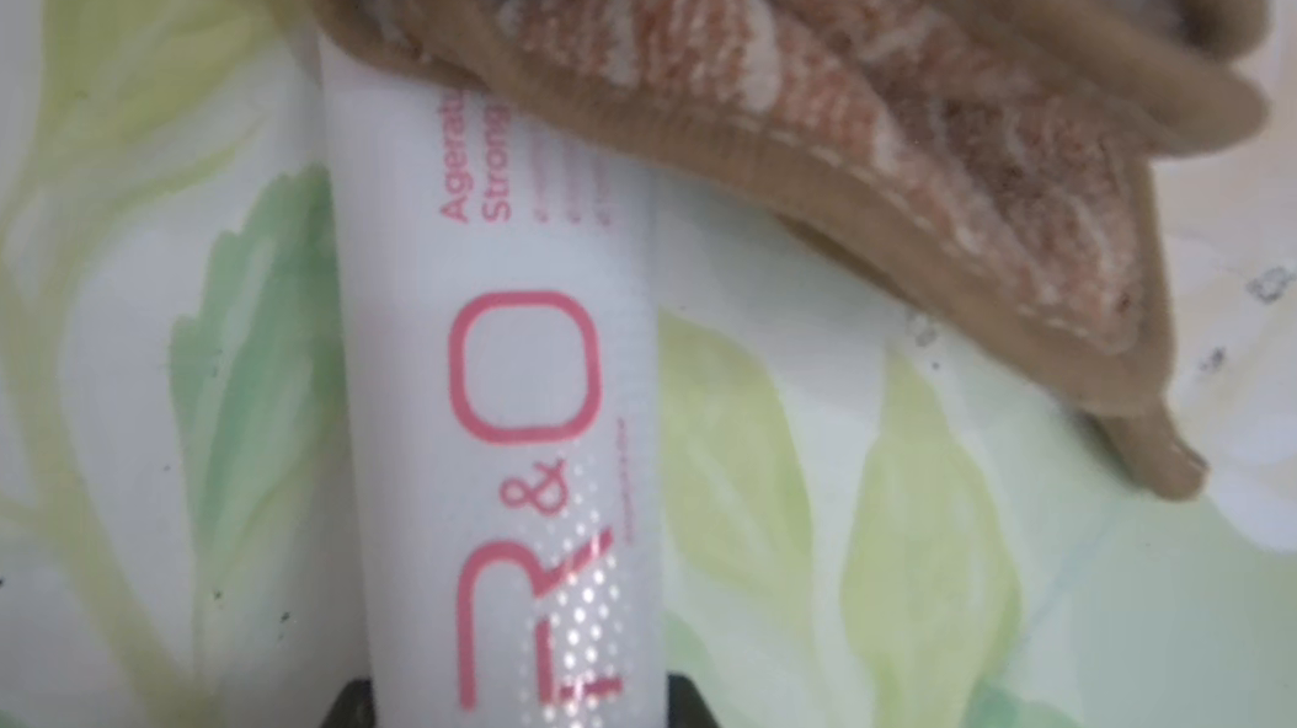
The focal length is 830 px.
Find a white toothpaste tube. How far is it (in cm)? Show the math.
Pixel: (489, 217)
Edge pixels: (361, 542), (659, 521)
Size in the image = √((659 − 361)² + (542 − 521)²) = 299 px
Actual size ≈ 3.1 cm
Distance = focal length × actual size ÷ size in the image = 830 × 3.1 ÷ 299 = 8.6 cm
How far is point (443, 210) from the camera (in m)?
0.084
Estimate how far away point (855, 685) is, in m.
0.107
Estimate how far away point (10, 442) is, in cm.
9.2
